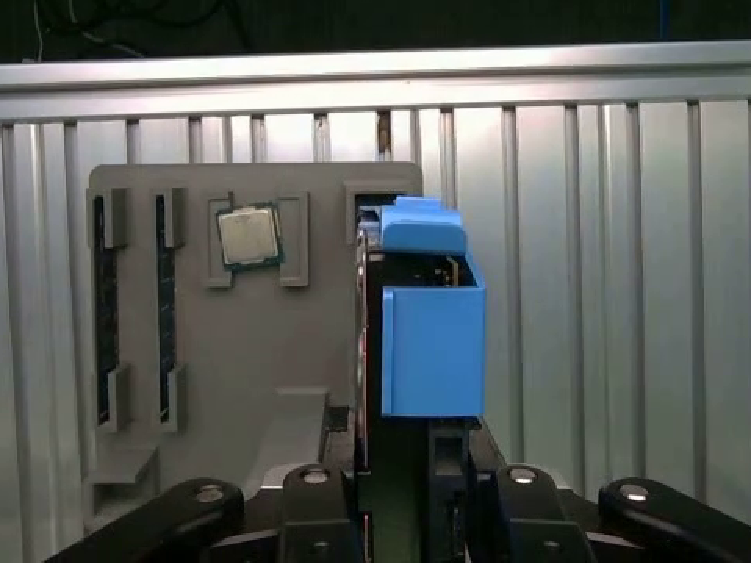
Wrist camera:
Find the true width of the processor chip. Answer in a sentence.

For the processor chip, the width is 0.035 metres.

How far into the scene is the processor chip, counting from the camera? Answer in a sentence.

Along the camera's viewing axis, the processor chip is 0.373 metres out.

